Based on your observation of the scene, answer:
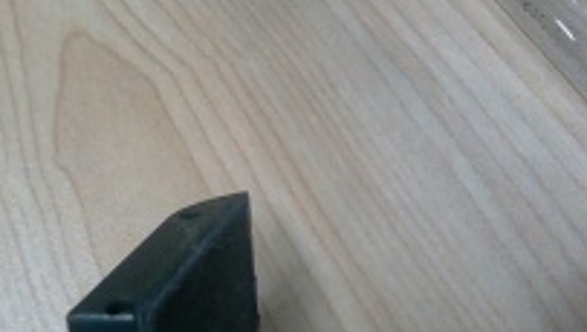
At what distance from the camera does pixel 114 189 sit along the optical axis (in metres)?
0.124

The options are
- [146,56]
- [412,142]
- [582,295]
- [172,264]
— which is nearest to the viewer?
[172,264]

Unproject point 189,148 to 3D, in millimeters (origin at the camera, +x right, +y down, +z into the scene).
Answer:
(-19, -3, 127)

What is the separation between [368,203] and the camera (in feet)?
0.374

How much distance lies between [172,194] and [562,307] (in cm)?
7.3

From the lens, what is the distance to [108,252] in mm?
117

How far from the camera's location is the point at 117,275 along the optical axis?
0.072 meters

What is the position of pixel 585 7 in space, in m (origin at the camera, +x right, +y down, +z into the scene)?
(0.064, -0.035, 0.132)

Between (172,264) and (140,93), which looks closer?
(172,264)

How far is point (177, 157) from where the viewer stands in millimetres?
126

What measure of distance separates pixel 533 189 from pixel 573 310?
0.078ft

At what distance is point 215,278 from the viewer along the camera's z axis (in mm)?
80

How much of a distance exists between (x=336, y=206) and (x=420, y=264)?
0.019 meters

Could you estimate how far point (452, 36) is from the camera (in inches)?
5.23

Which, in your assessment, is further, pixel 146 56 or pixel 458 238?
pixel 146 56

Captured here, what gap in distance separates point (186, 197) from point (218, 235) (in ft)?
0.134

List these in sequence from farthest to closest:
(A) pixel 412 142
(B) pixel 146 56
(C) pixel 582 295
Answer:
1. (B) pixel 146 56
2. (A) pixel 412 142
3. (C) pixel 582 295

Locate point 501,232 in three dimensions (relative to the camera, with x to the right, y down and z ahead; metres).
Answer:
(0.037, 0.012, 0.106)

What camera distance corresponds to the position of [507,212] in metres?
0.109

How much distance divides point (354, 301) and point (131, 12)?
85mm

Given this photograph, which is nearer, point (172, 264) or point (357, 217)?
point (172, 264)

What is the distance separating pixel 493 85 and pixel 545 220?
0.032 metres

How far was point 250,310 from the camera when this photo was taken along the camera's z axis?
0.322ft
